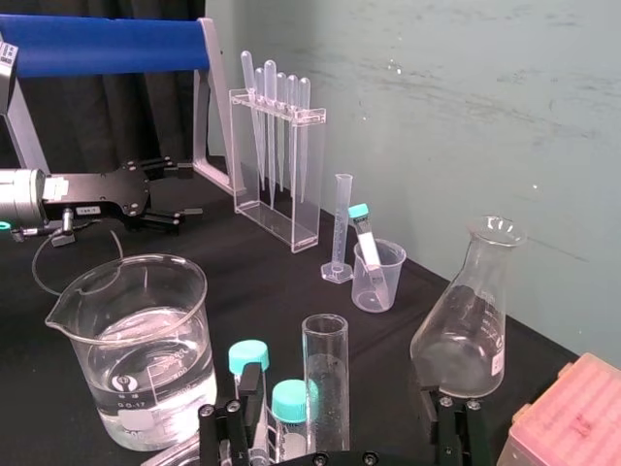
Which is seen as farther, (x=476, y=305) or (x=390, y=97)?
(x=390, y=97)

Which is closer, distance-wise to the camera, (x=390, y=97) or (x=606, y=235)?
(x=606, y=235)

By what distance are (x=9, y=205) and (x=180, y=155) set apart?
66.1cm

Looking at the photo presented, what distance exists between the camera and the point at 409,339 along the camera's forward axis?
0.40m

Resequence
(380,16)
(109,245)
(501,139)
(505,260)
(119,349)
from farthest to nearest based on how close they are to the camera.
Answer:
1. (380,16)
2. (501,139)
3. (109,245)
4. (505,260)
5. (119,349)

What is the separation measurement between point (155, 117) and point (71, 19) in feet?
1.52

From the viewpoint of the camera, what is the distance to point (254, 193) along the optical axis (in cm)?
66.3

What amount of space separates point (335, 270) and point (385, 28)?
568 mm

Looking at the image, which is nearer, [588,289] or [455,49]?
[588,289]

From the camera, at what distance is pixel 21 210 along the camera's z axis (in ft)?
1.21

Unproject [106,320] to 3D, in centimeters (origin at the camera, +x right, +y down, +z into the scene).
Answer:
(-15.9, 6.5, 29.3)

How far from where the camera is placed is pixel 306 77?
3.430ft

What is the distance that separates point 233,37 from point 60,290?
1134 mm

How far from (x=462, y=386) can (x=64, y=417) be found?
0.34m

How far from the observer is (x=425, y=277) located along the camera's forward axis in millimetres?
491

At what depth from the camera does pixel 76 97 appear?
3.355ft

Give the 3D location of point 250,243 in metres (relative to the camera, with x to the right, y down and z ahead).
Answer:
(-0.091, 0.009, 0.571)

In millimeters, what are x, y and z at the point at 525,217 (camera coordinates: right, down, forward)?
(364, -33, 648)

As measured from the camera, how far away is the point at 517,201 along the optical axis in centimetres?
65.1

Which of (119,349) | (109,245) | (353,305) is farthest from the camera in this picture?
(109,245)

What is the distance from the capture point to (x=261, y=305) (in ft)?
1.48

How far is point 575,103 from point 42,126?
1.24 meters

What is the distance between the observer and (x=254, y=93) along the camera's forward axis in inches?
21.60
